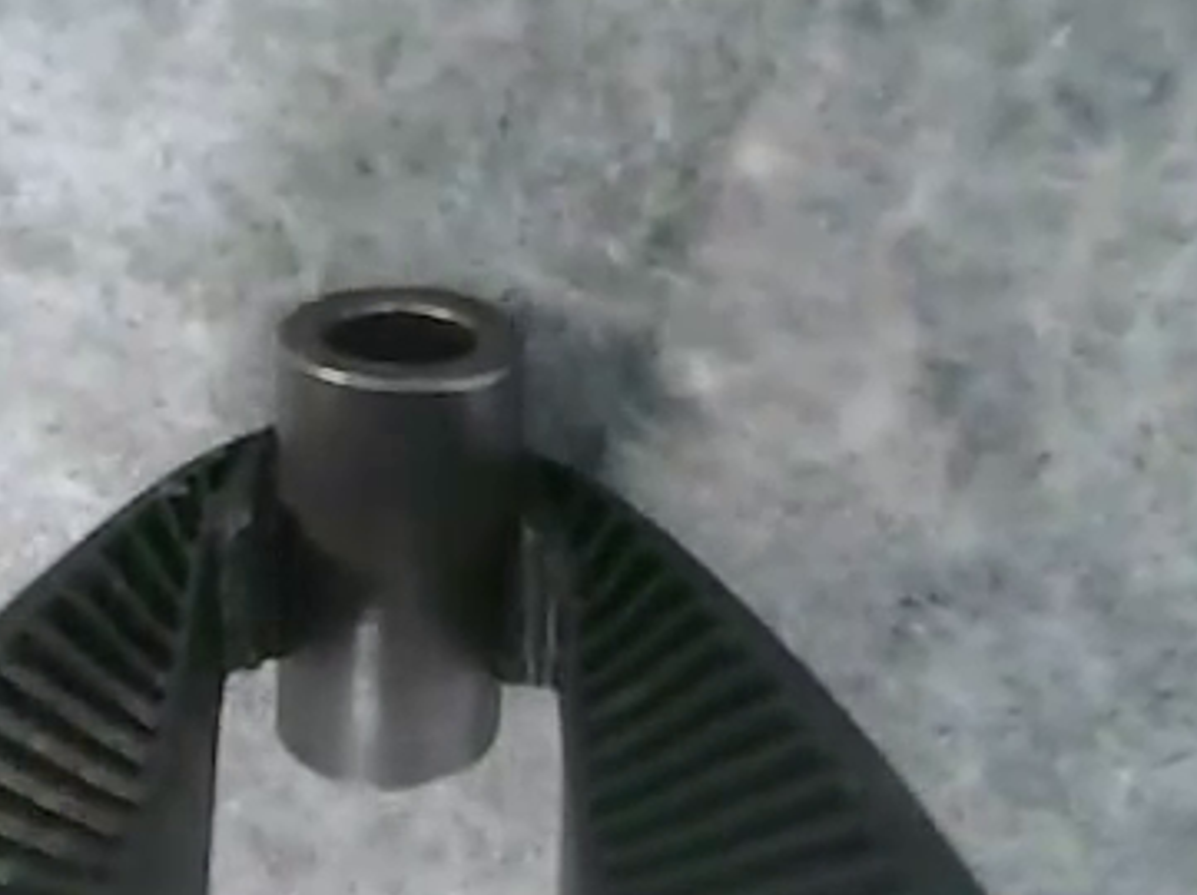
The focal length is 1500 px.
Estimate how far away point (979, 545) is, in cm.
12.6
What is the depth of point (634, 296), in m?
0.12
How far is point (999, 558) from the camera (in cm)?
12.7
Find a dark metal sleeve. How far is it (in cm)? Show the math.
Pixel: (402, 399)
Opposite edges: (399, 290), (399, 787)
Size in pixels = 787 - 290 = 497 px
Physical size ≈ 3.8 cm
Distance from the camera = focal length × physical size / size in pixels = 1500 × 3.8 / 497 = 11.5 cm
